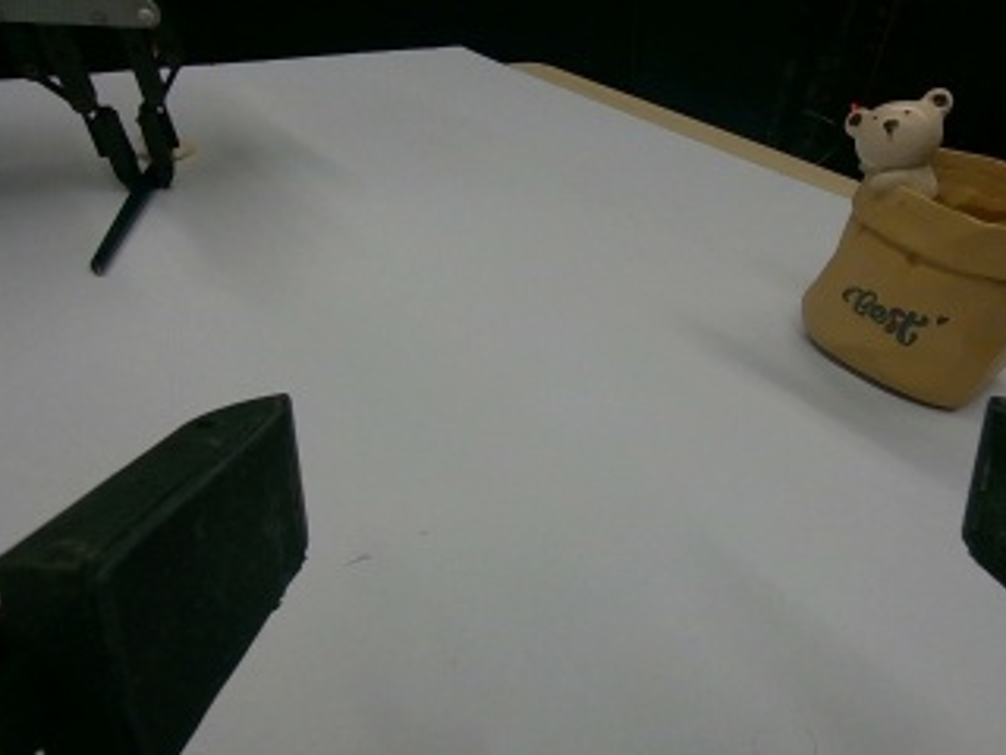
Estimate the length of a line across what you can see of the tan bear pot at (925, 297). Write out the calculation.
Actual span ≈ 10.0 cm
Edges: (886, 385), (998, 160)
Apparent span = √((998 - 886)² + (385 - 160)²) = 251 px
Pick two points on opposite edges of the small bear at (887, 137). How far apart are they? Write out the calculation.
Actual span ≈ 2.9 cm
Edges: (851, 133), (939, 143)
Apparent span = √((939 - 851)² + (143 - 133)²) = 89 px
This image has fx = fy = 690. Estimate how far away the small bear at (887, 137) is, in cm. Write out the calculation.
Depth = focal length × actual span / apparent span = 690 × 2.9 / 89 = 22.5 cm
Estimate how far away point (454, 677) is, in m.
0.165
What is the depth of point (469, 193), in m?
0.400
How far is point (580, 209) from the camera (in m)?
0.393
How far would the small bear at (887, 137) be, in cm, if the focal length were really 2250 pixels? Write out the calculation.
Depth = focal length × actual span / apparent span = 2250 × 2.9 / 89 = 73.3 cm
